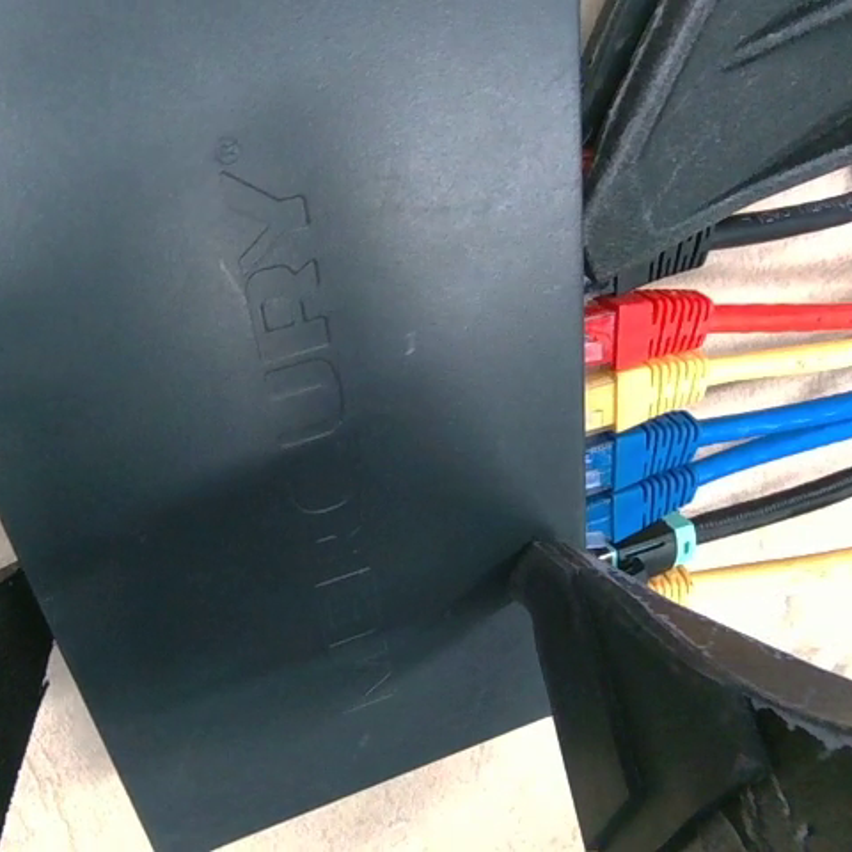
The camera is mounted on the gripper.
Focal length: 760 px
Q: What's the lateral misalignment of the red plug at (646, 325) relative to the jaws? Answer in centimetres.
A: right by 6.4 cm
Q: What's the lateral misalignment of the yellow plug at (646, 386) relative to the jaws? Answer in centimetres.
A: right by 6.6 cm
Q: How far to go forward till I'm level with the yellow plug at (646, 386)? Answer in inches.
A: 1.0 in
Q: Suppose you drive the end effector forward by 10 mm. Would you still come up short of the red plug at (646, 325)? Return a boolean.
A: true
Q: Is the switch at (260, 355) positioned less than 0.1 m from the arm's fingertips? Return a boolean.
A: true
